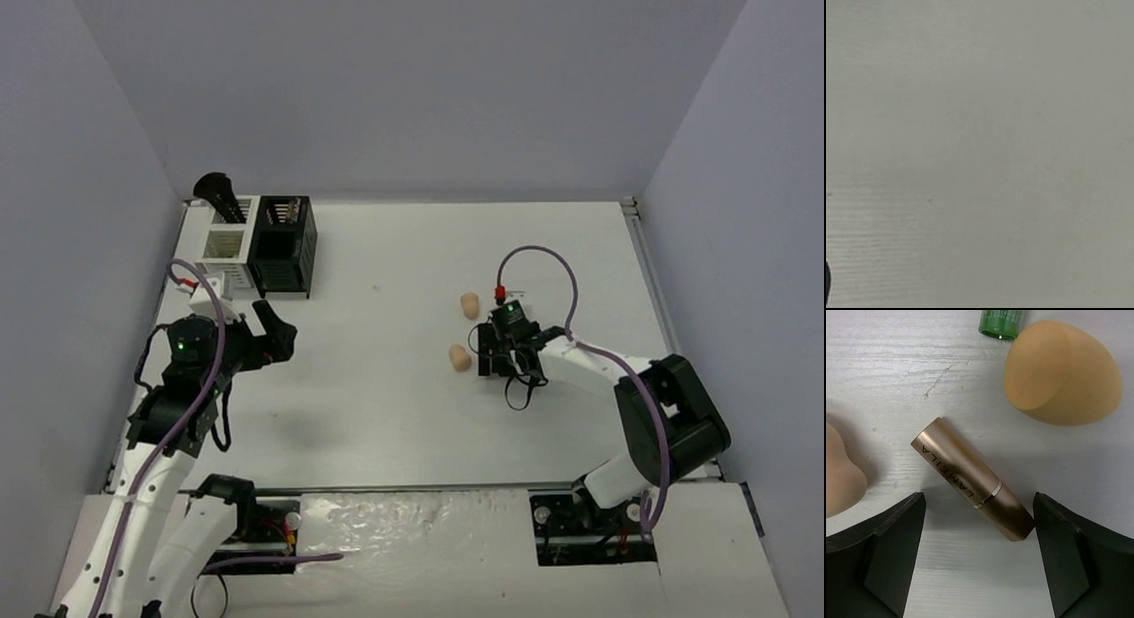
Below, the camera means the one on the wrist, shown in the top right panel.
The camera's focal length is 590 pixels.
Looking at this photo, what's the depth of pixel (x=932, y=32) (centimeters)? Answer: It's roughly 39.6 centimeters from the lens.
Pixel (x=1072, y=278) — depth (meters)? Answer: It's about 0.374 meters away.
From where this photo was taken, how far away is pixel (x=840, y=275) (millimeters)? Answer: Its depth is about 335 millimeters.
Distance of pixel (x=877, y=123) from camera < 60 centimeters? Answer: yes
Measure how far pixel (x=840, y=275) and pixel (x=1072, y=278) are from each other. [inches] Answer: That's roughly 5.7 inches.
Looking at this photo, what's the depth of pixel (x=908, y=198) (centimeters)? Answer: Approximately 35.9 centimeters.
